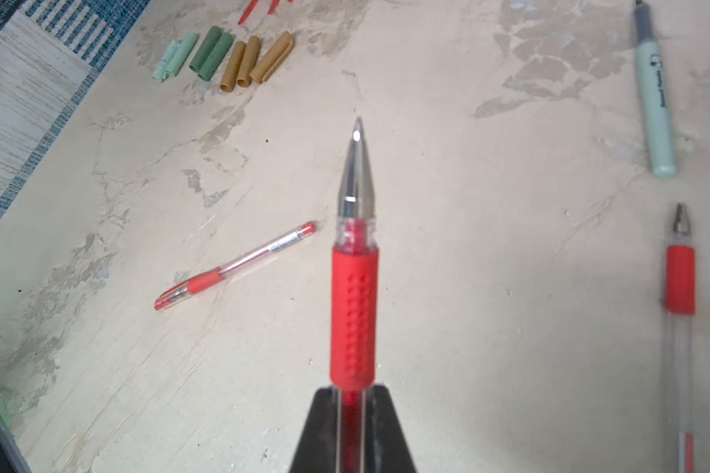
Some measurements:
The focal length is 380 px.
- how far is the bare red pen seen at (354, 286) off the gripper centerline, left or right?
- 0.2 centimeters right.
